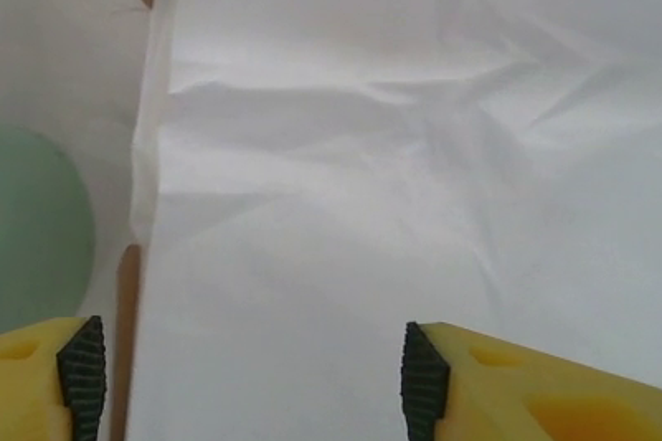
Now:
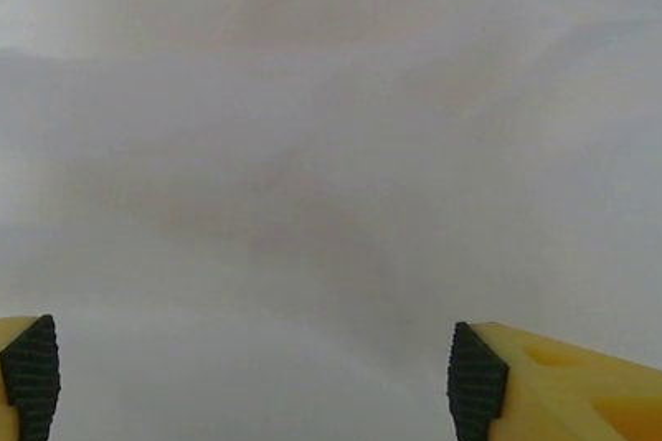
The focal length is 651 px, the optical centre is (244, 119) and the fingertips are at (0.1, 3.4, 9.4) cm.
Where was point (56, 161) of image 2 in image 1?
[250, 154]
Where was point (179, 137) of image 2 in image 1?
[330, 139]
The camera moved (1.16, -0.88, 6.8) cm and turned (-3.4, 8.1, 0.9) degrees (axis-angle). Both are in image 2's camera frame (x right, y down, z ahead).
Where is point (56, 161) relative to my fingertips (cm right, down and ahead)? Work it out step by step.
In image 1: (250, 154)
Lens distortion: small
With the camera's turn undone = (250, 154) rotated by (3.4, -8.1, -0.9) degrees = (158, 116)
Parallax in x = 158 − 56 = 102 px
Pixels from centre = 158 − 244 = -86 px
Depth = (focal length × move right − pixels from centre × move ahead) ÷ parallax = (651 × 1.16 − (-86) × 6.8) ÷ 102 = (755.16 − (-584.8)) ÷ 102 = 1339.96 ÷ 102 = 13.1 cm
Right of the camera = (x − centre x) × depth ÷ focal length = (56 − 244) × 13.1 ÷ 651 = -3.8 cm
Down from the camera = (y − centre y) × depth ÷ focal length = (161 − 119) × 13.1 ÷ 651 = 0.8 cm
Offset = (right, down, depth) − fingertips = (-3.8, 0.8, 13.1) − (0.1, 3.4, 9.4) = (-3.9, -2.6, 3.7) cm
If I closed now, would that point be between the fingertips? no
